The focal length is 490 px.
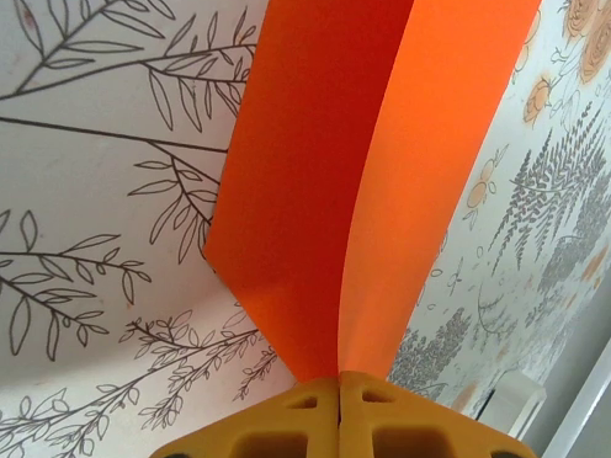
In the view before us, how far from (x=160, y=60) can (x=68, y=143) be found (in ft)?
0.059

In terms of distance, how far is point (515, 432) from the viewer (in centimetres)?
38.3

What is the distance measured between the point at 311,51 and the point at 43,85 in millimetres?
38

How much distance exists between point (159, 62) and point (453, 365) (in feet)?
0.799

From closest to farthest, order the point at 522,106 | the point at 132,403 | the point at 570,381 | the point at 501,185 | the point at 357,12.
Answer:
the point at 357,12, the point at 132,403, the point at 522,106, the point at 501,185, the point at 570,381

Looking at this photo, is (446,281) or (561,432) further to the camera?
(561,432)

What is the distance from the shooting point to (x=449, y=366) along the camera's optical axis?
0.261 meters

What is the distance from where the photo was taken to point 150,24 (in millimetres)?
70

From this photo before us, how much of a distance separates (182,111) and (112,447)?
0.239 feet

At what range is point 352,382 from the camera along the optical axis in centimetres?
8.5

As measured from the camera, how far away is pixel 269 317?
0.091 meters

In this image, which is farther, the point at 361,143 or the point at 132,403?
the point at 132,403

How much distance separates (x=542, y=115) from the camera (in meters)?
0.194

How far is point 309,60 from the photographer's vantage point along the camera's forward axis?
0.075 m

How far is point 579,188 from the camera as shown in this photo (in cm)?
29.5

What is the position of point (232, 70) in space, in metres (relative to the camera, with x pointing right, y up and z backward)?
(-0.012, 0.027, -0.083)

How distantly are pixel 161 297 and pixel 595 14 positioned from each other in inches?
7.74

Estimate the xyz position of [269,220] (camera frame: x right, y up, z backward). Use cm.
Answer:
(-0.6, 0.1, -8.5)

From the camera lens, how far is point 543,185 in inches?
9.39

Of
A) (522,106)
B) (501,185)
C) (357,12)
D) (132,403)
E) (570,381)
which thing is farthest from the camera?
(570,381)

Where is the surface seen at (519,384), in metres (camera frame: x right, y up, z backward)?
(0.174, -0.127, -0.387)

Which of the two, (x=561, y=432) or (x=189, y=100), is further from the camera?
(x=561, y=432)
